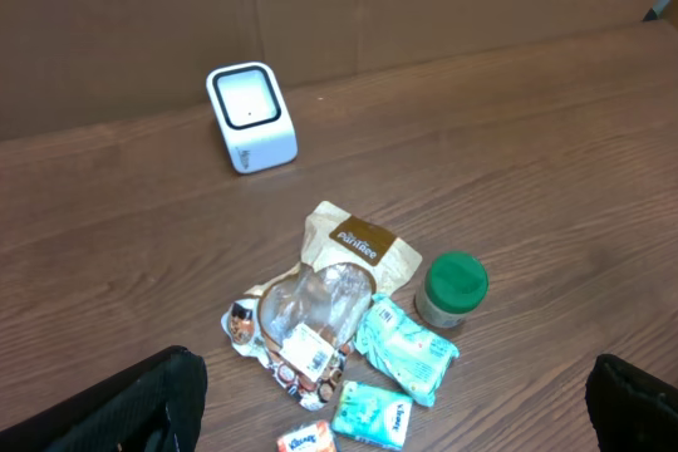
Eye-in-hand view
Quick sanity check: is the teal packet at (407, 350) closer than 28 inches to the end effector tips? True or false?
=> True.
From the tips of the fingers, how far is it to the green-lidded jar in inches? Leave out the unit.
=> 13.6
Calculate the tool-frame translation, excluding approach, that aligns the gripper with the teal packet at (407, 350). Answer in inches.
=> right by 0.6, down by 9.9
